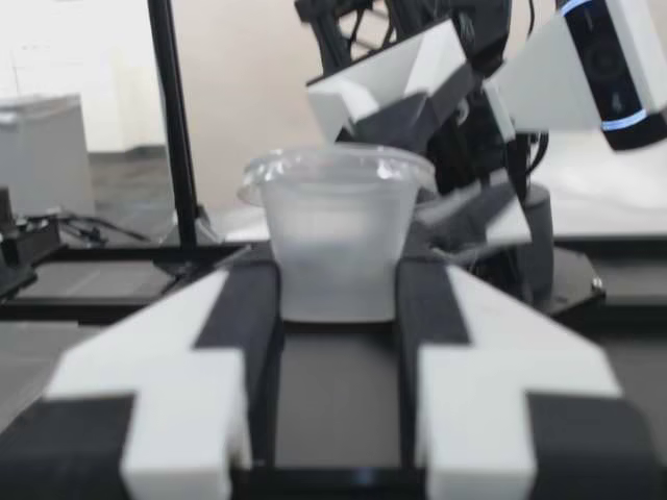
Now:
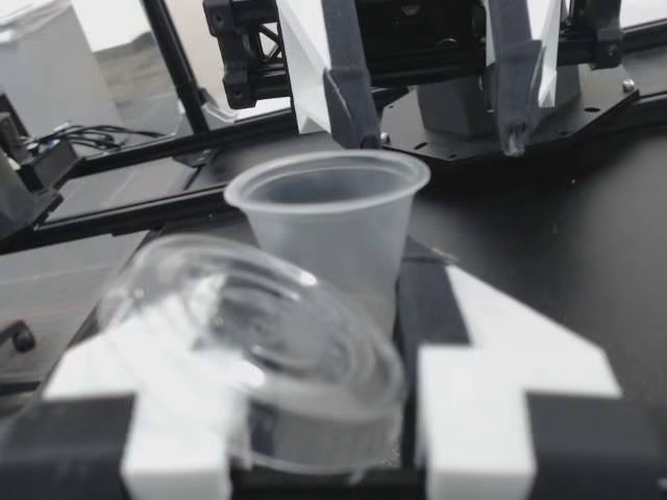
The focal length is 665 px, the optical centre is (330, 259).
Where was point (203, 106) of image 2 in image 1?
[197, 221]
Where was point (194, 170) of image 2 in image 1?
[172, 279]
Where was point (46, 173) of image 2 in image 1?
[27, 250]
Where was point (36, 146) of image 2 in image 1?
[25, 223]
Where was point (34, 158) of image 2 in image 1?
[20, 234]
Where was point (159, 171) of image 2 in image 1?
[139, 273]
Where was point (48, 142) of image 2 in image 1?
[37, 222]
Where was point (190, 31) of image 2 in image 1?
[202, 153]
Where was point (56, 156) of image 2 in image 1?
[41, 237]
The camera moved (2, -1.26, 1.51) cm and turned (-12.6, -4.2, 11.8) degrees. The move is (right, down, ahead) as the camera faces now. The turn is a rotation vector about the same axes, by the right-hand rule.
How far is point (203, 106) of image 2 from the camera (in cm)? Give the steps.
Same point in image 1: (197, 221)
Lens distortion: small
With the camera's turn undone = (197, 221) rotated by (12.6, 4.2, -11.8) degrees = (223, 97)
Parallax in x = 223 - 203 = 20 px
Pixels from centre = 223 - 330 = -107 px
Depth = (focal length × move right - pixels from centre × move ahead) / parallax = (665 × 2 - (-107) × 1.51) / 20 = (1330 - (-161.57)) / 20 = 1491.57 / 20 = 74.6 cm
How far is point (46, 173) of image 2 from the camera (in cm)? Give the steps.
Same point in image 1: (27, 250)
Lens distortion: small
With the camera's turn undone = (27, 250) rotated by (12.6, 4.2, -11.8) degrees = (69, 162)
Parallax in x = 69 - 46 = 23 px
Pixels from centre = 69 - 330 = -261 px
Depth = (focal length × move right - pixels from centre × move ahead) / parallax = (665 × 2 - (-261) × 1.51) / 23 = (1330 - (-394.11)) / 23 = 1724.11 / 23 = 75.0 cm
